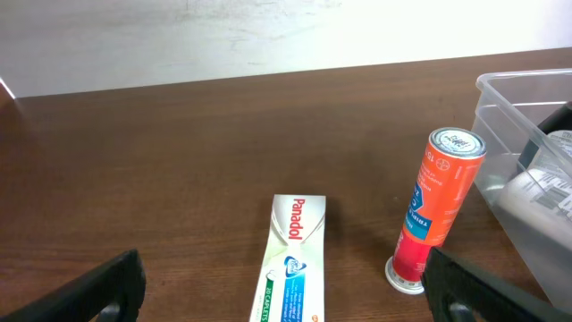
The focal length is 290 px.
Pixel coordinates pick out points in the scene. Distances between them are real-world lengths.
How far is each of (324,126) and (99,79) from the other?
48.1 cm

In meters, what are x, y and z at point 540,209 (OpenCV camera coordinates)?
(0.194, 0.037, 0.220)

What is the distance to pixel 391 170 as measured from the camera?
0.34 m

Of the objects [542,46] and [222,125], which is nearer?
[222,125]

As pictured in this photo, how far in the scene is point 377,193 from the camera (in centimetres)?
31.3

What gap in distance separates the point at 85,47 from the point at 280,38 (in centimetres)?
37.3

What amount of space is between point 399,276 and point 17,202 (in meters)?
0.43

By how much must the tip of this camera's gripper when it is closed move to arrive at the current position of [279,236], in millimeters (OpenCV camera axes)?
(-6, 29, 148)

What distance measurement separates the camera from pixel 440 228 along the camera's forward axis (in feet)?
0.59

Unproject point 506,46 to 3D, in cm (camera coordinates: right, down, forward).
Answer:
(43.4, -22.9, 56.8)

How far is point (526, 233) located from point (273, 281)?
211 millimetres

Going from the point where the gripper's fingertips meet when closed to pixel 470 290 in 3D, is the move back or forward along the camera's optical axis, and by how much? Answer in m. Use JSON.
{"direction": "back", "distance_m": 0.022}

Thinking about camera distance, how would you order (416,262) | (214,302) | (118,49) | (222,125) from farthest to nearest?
(118,49), (222,125), (214,302), (416,262)

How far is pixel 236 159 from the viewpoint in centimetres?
37.9

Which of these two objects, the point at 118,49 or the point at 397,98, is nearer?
the point at 397,98

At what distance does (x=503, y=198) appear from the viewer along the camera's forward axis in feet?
0.87

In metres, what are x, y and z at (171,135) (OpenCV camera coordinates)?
(-0.176, -0.040, 0.439)

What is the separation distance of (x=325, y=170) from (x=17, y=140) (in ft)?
1.64

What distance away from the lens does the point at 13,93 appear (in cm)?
60.0

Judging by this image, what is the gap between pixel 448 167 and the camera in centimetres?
14.8

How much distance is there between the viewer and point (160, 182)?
35.7cm

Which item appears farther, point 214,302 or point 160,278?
point 160,278

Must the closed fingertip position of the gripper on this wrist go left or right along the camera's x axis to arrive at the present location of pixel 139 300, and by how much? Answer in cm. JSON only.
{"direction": "left", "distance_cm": 4.7}

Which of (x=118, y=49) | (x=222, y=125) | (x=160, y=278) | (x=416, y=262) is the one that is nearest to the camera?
(x=416, y=262)

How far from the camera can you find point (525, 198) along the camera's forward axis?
0.24 metres

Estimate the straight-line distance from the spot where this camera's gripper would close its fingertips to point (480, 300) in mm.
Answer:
54

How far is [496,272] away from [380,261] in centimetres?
9.2
